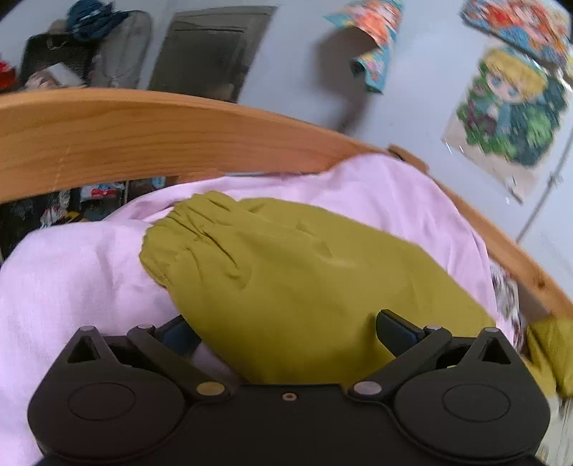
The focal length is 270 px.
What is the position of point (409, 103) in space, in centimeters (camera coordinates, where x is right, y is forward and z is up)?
(30.4, 56.6, 36.7)

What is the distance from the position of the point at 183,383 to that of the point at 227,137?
0.196m

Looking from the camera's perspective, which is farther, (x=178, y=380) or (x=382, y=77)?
(x=382, y=77)

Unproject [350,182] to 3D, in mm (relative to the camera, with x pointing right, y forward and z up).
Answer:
(71, 307, 76)

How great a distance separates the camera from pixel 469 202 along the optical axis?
54.1cm

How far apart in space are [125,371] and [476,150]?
0.712m

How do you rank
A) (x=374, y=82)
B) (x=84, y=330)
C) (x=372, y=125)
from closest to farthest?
(x=84, y=330), (x=374, y=82), (x=372, y=125)

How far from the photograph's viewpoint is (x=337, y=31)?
0.607m

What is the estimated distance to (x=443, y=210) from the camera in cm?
30.2

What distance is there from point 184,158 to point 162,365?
0.167 m

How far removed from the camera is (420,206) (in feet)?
0.997

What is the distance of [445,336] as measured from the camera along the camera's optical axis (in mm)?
83

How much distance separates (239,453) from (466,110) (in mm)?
723

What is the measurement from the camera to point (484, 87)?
432mm

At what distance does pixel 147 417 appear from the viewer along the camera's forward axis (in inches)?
1.71

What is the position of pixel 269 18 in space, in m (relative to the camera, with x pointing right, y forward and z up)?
(-0.080, 0.721, 0.846)

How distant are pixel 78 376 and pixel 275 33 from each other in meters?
1.040

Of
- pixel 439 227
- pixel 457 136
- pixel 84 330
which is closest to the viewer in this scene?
pixel 84 330

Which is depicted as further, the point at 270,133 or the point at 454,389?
the point at 270,133

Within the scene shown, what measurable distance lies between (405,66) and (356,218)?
0.567 m

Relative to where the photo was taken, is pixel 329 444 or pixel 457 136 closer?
pixel 329 444

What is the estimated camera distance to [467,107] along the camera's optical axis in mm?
478

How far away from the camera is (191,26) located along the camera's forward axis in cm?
93.2
